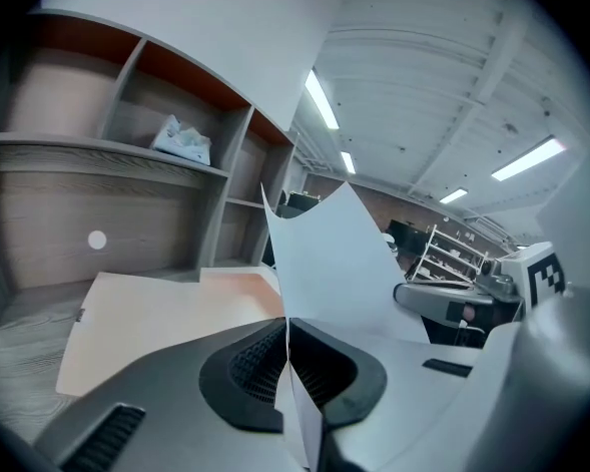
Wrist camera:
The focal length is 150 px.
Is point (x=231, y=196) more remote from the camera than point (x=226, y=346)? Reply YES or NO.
YES
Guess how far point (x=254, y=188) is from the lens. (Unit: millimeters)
648 mm
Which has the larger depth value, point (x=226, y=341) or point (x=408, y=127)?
Point (x=408, y=127)
